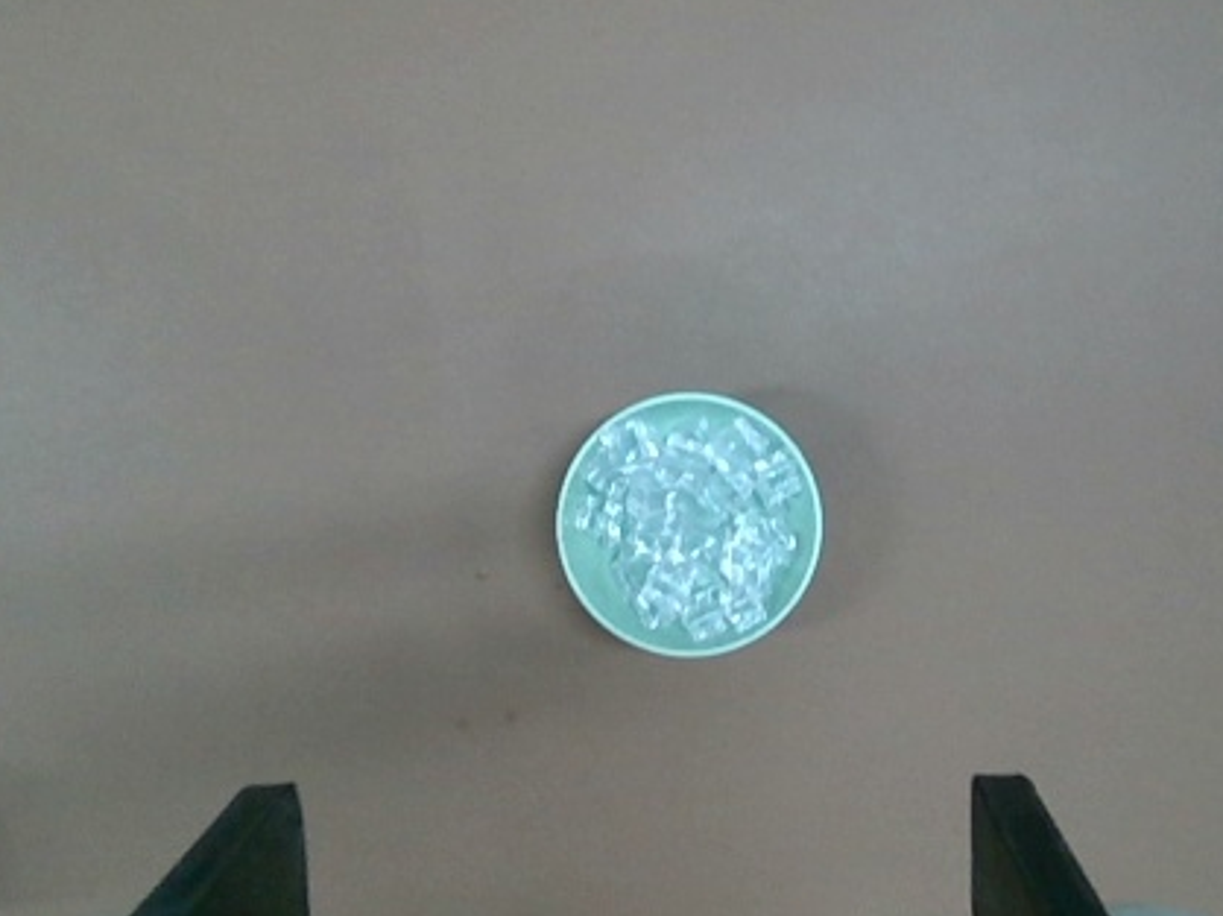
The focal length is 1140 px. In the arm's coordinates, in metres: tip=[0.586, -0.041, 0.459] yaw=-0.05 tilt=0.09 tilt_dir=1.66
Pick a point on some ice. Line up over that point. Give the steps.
Ice: pixel (694, 525)
Spot straight below the gripper: (697, 482)
Error right in the picture ≈ -0.001 m
Error up in the picture ≈ -0.022 m
Picture right, in the arm's axes = (cos(yaw), sin(yaw)) = (cos(-0.05), sin(-0.05)) = (0.999, -0.050)
Picture up, in the arm's axes = (-sin(yaw), cos(yaw)) = (0.050, 0.999)
Move = error right × picture right + error up × picture up = -0.001 × (0.999, -0.050) + (-0.022) × (0.050, 0.999) = (-0.002, -0.022) m
New position = tip + move = (0.586, -0.041) + (-0.002, -0.022) = (0.584, -0.063) m
Length of the move = √((-0.002)² + (-0.022)²) = 0.022 m
Lined up before moving (within 0.02 m)? 0.022 ≥ 0.02, so no
